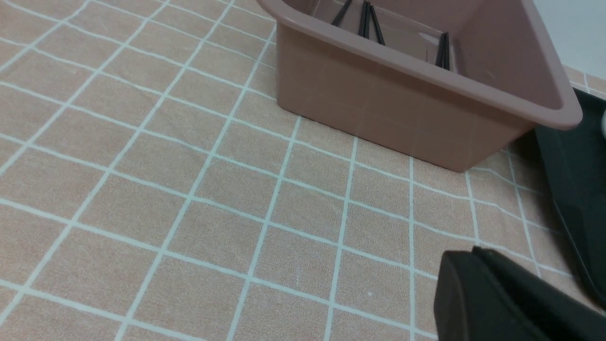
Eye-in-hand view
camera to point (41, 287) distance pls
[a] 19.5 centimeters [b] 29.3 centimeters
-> [a]
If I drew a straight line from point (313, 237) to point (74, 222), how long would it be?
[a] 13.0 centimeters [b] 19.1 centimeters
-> [a]
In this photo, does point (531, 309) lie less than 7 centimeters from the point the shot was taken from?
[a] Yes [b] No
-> [b]
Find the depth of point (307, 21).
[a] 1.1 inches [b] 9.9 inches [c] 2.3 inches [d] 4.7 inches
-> [b]
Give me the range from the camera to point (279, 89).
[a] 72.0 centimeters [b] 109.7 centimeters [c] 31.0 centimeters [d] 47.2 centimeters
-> [c]
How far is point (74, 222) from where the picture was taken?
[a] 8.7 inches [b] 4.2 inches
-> [a]
